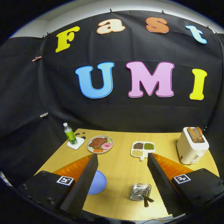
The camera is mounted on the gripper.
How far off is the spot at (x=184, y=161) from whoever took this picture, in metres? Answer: 0.383 m
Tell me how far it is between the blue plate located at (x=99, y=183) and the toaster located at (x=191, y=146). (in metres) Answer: 0.508 m
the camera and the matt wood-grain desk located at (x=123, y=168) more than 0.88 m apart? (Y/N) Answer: N
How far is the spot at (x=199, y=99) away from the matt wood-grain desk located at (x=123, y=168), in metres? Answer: 0.814 m
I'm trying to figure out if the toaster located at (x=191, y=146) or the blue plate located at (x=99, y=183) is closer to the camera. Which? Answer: the toaster
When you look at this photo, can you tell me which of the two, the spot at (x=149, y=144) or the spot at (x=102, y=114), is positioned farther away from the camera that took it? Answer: the spot at (x=102, y=114)
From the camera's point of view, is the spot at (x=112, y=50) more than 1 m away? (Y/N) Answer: N
